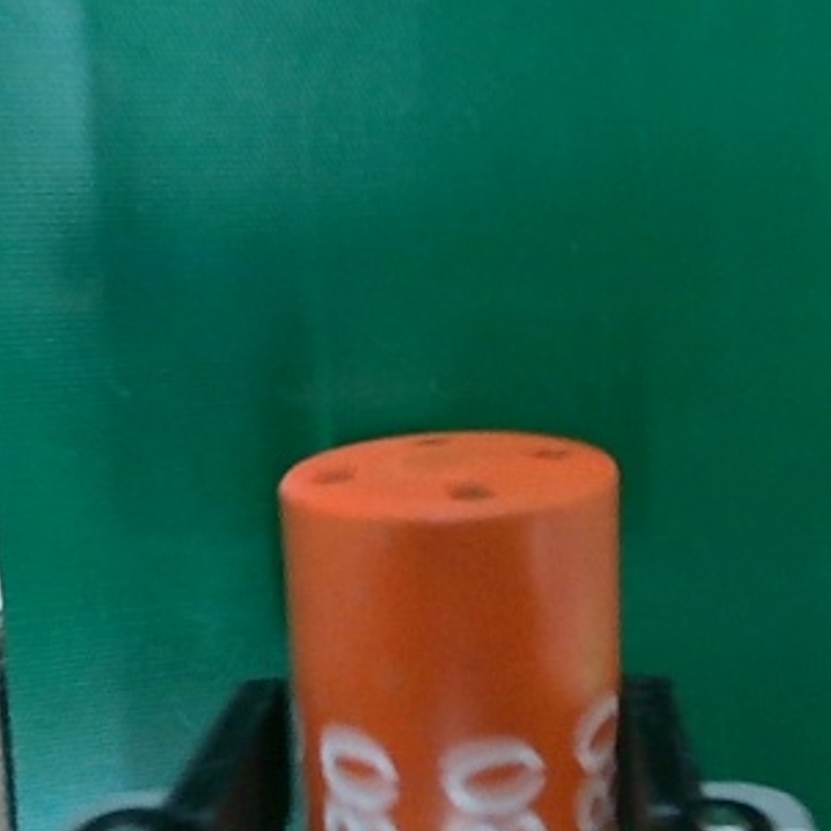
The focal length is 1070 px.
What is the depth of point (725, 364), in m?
0.185
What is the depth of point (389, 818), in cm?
12.4
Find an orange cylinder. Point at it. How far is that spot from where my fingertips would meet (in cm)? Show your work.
Where the fingertips would meet: pixel (456, 734), depth ≈ 16.4 cm
Orange cylinder: pixel (449, 703), depth ≈ 12.1 cm
Ahead = object depth - fingertip depth = 12.1 - 16.4 = -4.3 cm
Right of the fingertips ≈ 0.2 cm
Down from the fingertips ≈ -2.0 cm
Total distance = √(ahead² + right² + down²) = √((-4.3)² + 0.2² + (-2.0)²) = 4.7 cm
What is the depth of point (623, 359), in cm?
18.1
